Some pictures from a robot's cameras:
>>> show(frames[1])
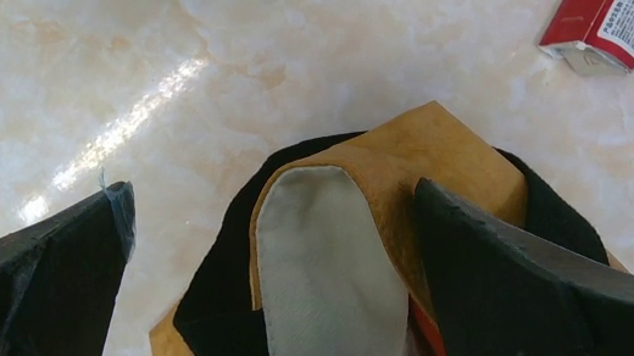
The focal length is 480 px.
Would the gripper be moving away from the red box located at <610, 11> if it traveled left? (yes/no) yes
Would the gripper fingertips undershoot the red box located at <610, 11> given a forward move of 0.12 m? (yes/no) yes
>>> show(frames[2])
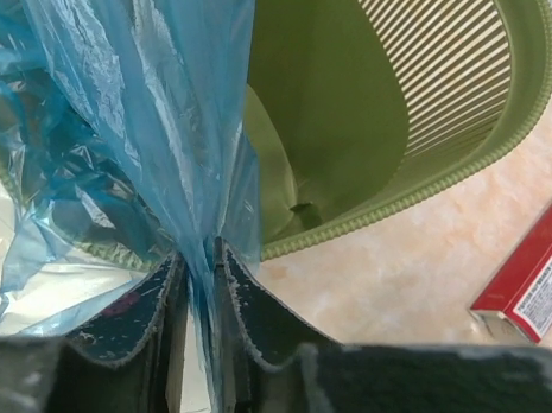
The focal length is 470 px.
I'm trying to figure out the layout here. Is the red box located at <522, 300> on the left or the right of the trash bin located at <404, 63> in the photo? right
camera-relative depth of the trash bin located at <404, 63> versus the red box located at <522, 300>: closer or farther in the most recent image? closer
